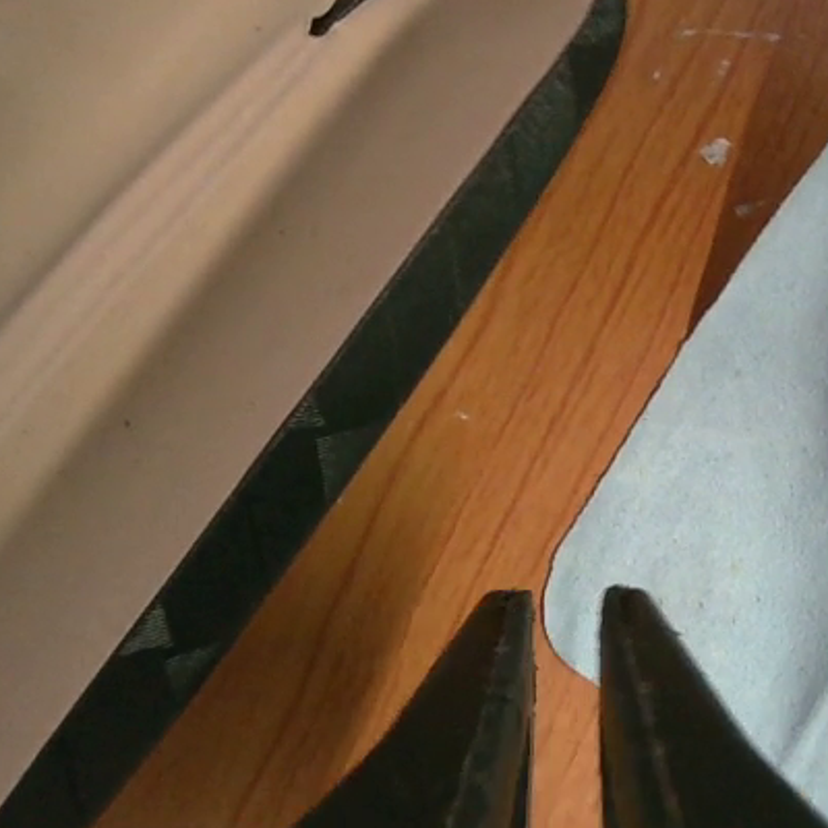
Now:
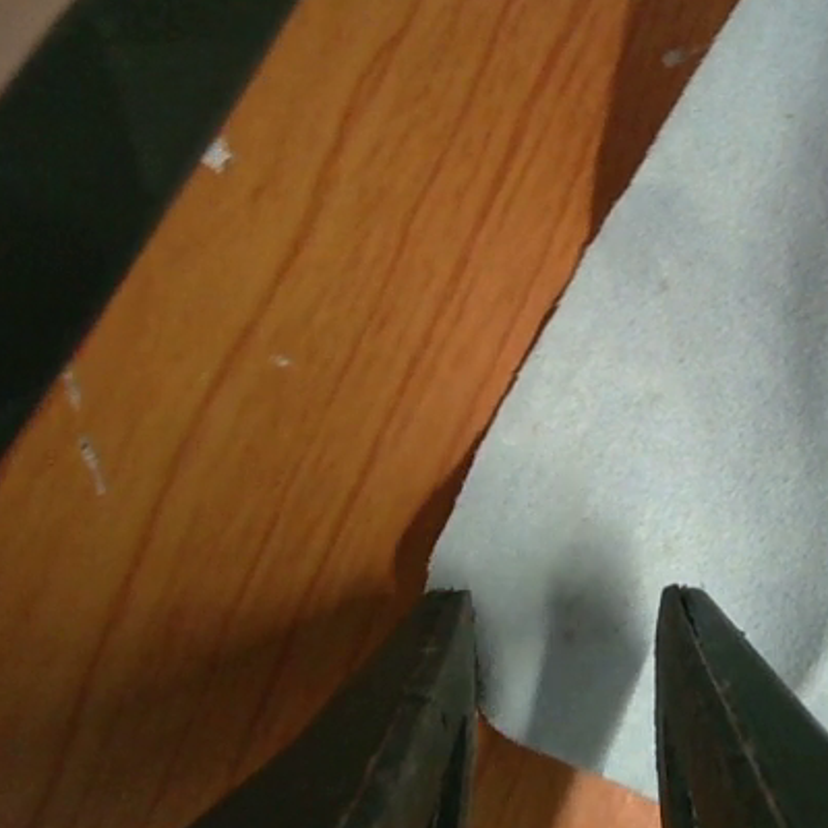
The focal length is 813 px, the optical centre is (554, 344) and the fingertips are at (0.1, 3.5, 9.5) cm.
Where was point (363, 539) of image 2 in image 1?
[513, 545]
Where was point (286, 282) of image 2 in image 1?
[468, 361]
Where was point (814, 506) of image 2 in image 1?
out of view
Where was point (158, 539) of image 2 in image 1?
[374, 536]
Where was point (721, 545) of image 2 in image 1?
[774, 568]
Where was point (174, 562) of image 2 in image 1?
[384, 553]
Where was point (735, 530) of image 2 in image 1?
[785, 558]
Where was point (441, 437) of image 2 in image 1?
[571, 475]
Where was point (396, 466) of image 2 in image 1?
[538, 495]
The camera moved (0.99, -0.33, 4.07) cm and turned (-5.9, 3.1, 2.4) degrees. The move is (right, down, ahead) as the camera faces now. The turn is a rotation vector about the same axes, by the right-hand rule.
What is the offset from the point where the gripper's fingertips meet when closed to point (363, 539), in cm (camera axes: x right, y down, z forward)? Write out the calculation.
Same point in image 1: (513, 545)
Lens distortion: small
With the camera's turn undone = (513, 545) rotated by (5.9, -3.1, -2.4) degrees = (477, 461)
Parallax in x = 477 - 363 = 114 px
Pixels from centre = 477 - 554 = -77 px
Depth = (focal length * move right - pixels from centre * move ahead) / parallax = (813 * 0.99 - (-77) * 4.07) / 114 = (804.87 - (-313.39)) / 114 = 1118.26 / 114 = 9.8 cm
Right of the camera = (x - centre x) * depth / focal length = (363 - 554) * 9.8 / 813 = -2.3 cm
Down from the camera = (y - centre y) * depth / focal length = (539 - 344) * 9.8 / 813 = 2.4 cm
Offset = (right, down, depth) - fingertips = (-2.3, 2.4, 9.8) - (0.1, 3.5, 9.5) = (-2.4, -1.1, 0.3) cm
Between the fingers? maybe
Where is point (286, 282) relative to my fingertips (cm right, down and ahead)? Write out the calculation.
Same point in image 1: (468, 361)
Lens distortion: small
With the camera's turn undone = (468, 361) rotated by (5.9, -3.1, -2.4) degrees = (422, 282)
Parallax in x = 422 - 286 = 136 px
Pixels from centre = 422 - 554 = -132 px
Depth = (focal length * move right - pixels from centre * move ahead) / parallax = (813 * 0.99 - (-132) * 4.07) / 136 = (804.87 - (-537.24)) / 136 = 1342.11 / 136 = 9.9 cm
Right of the camera = (x - centre x) * depth / focal length = (286 - 554) * 9.9 / 813 = -3.3 cm
Down from the camera = (y - centre y) * depth / focal length = (282 - 344) * 9.9 / 813 = -0.8 cm
Offset = (right, down, depth) - fingertips = (-3.3, -0.8, 9.9) - (0.1, 3.5, 9.5) = (-3.4, -4.3, 0.4) cm
Between the fingers? no
